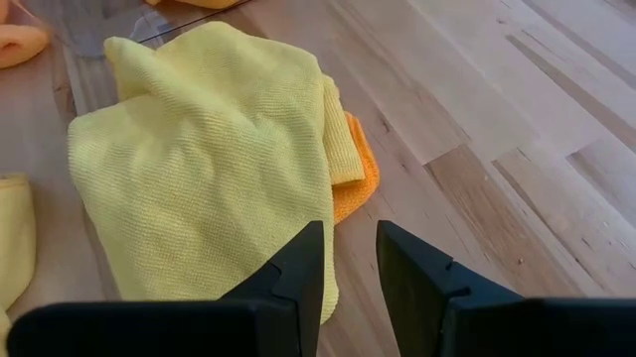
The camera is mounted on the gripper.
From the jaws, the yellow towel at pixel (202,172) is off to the left as seen in the photo.
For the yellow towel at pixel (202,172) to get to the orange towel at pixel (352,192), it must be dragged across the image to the right.
